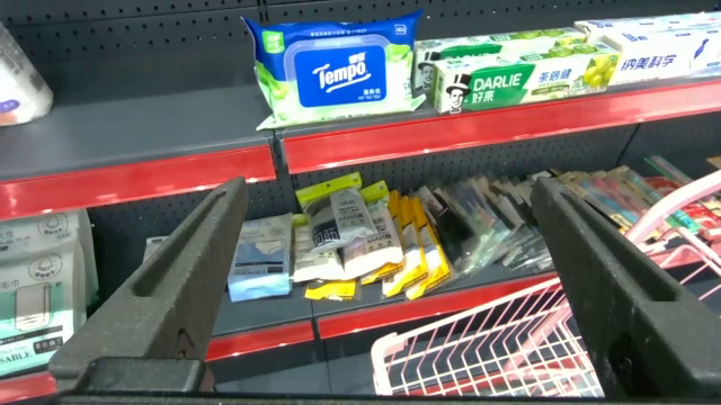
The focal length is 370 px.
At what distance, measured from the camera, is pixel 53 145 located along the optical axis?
42.4cm

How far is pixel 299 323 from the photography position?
719mm

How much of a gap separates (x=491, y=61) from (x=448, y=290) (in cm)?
46.3

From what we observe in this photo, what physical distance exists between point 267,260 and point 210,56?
0.39m

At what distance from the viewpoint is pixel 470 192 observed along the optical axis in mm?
877

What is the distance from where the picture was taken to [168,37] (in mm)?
596

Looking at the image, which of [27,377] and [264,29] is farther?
[27,377]

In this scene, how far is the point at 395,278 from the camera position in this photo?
73.4 cm

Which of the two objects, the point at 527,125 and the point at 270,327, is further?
the point at 270,327

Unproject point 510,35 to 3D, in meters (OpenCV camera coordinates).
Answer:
(0.195, -0.212, 0.467)

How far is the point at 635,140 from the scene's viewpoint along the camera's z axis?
98.6 cm

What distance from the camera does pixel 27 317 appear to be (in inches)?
26.18

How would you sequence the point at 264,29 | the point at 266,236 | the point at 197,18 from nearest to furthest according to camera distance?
1. the point at 264,29
2. the point at 197,18
3. the point at 266,236

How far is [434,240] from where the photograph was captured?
2.545 ft

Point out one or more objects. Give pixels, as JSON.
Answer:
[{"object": "pink cart", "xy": [530, 336]}]

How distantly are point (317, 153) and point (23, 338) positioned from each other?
656mm

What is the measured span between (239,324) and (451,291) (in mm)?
416

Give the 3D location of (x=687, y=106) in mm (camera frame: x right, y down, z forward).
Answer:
(439, -129, 489)
